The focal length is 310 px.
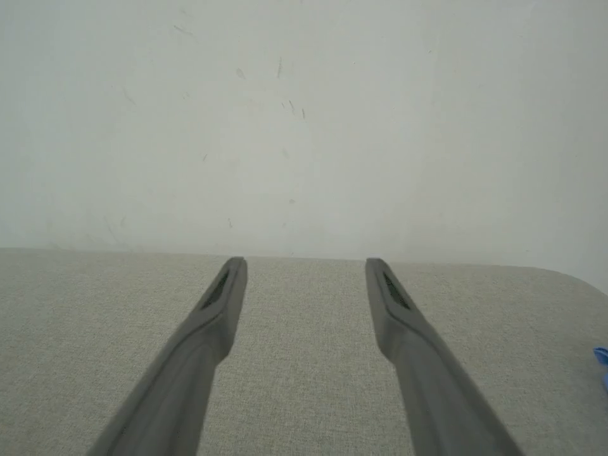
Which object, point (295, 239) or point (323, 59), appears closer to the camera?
point (323, 59)

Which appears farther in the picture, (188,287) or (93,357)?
(188,287)

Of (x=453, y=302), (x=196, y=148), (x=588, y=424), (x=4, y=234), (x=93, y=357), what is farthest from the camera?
(x=4, y=234)

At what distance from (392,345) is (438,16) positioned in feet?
1.63

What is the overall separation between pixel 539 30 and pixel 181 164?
593 mm

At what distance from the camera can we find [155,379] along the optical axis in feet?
0.21

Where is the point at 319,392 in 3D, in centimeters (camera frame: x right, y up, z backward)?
(1.2, -12.8, -24.1)

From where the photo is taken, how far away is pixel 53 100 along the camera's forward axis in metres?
0.54

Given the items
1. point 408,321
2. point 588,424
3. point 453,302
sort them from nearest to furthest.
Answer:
point 408,321
point 588,424
point 453,302

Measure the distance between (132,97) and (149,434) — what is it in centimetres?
58.9

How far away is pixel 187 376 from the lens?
0.07 metres

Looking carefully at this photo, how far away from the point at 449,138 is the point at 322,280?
31.5 centimetres

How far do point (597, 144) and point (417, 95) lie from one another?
302 mm

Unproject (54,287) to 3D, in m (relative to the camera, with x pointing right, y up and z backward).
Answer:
(-0.312, -0.075, -0.386)

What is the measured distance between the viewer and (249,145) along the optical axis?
1.756ft

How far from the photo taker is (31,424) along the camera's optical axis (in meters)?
0.22

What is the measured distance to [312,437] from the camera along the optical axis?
210 millimetres

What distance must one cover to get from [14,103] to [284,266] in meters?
0.58

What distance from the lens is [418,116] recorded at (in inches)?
19.22

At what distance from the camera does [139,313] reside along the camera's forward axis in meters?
0.33

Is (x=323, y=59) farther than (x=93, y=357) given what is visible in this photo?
Yes

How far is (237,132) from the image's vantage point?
20.70 inches

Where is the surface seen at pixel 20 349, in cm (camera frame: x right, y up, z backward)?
(-26.5, -11.3, -28.4)
